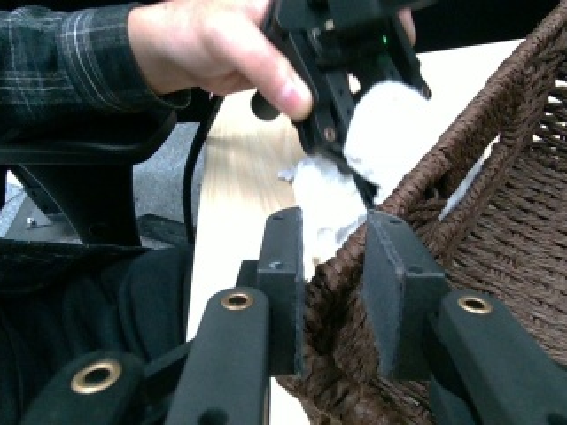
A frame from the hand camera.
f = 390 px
Q1. Distance of the cloth located at (385, 124) from the lens? Answer in inches.
A1. 6.9 in

Q2. Find the depth of the spot at pixel (456, 280). Answer in inches.
A2. 8.7 in

Q3. Looking at this photo, what's the depth of the spot at pixel (107, 130)? Answer in inches.
A3. 12.7 in

Q4. In terms of distance to the camera, which is greater: the spot at pixel (110, 266) or the spot at pixel (486, 303)?
A4. the spot at pixel (110, 266)

Q5. how far away is the spot at pixel (68, 156) from the camera in this shot
Answer in inches.
A5. 12.7 in

Q6. hey which is further back, the spot at pixel (380, 225) or the spot at pixel (163, 259)
A6. the spot at pixel (163, 259)

